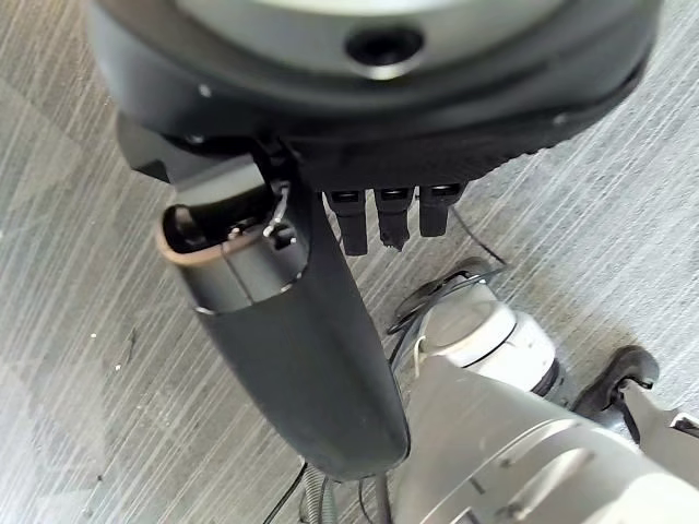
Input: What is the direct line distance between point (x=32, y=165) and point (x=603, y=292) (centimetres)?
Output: about 119.4 centimetres
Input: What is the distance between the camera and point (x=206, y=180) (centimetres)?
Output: about 6.3 centimetres
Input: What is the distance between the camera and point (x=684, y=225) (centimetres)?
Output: about 49.3 centimetres
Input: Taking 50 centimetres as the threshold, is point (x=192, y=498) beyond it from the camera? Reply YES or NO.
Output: YES
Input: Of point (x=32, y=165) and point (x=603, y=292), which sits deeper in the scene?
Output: point (x=32, y=165)
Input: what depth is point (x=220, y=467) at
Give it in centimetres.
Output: about 74.1 centimetres
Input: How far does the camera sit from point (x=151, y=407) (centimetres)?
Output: about 76.3 centimetres
